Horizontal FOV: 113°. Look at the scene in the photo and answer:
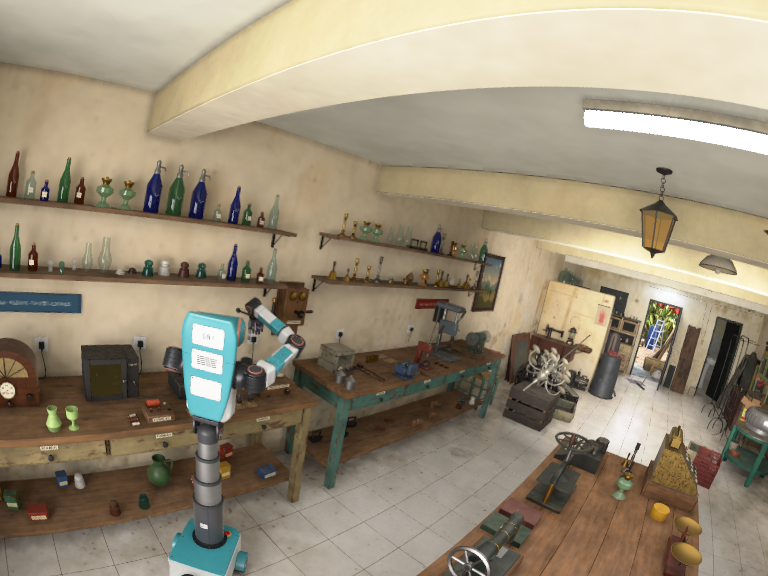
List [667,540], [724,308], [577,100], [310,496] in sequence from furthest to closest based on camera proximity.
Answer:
[724,308]
[310,496]
[667,540]
[577,100]

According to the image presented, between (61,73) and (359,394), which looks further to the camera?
(359,394)

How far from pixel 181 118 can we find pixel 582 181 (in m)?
2.171

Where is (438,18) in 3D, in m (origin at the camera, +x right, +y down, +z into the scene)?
(0.086, -0.424, 0.508)

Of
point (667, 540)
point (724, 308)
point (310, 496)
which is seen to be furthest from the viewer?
point (724, 308)

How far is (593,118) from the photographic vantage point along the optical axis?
1.034 m

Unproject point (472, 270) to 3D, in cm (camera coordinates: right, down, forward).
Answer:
(109.0, -21.6, 471.1)

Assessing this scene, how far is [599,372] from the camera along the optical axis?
6.146 meters

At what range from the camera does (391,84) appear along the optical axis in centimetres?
80.3

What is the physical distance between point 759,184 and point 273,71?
6.061ft

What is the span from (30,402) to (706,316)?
35.440ft

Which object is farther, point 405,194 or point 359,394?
point 405,194

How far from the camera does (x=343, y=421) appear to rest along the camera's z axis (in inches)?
103.60

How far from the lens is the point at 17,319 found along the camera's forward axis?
4.695 ft

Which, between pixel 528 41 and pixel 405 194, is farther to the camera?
pixel 405 194

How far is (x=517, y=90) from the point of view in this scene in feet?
3.778

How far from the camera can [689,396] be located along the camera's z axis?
684.8 cm

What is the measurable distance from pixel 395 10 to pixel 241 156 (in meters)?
1.960

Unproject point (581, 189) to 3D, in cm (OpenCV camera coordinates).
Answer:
(118.5, -59.1, 208.0)

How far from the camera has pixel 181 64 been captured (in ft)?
4.351

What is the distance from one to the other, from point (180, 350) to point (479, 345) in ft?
11.265

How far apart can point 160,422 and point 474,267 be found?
3.917 metres

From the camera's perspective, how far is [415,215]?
3658mm
